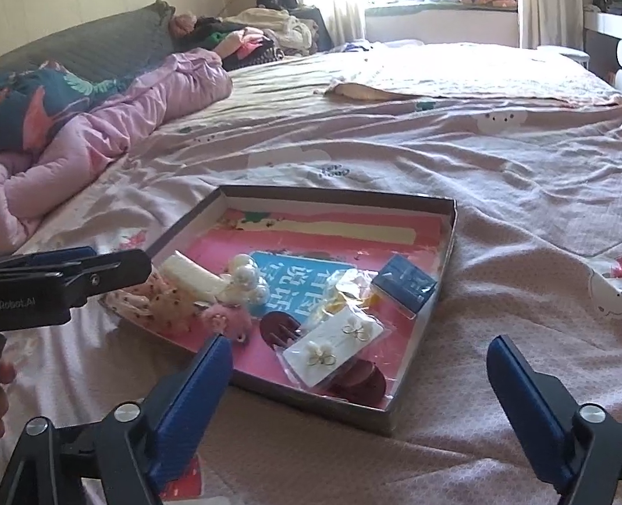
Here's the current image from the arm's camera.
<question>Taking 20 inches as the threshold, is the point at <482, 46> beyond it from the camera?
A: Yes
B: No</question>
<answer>A: Yes</answer>
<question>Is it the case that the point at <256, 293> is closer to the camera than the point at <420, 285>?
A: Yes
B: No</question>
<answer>B: No</answer>
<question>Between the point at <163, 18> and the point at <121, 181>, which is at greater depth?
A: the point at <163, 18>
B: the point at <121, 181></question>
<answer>A: the point at <163, 18></answer>
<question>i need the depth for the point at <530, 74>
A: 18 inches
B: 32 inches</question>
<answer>B: 32 inches</answer>
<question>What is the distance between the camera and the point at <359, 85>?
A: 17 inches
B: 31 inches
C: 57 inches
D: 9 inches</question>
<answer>B: 31 inches</answer>
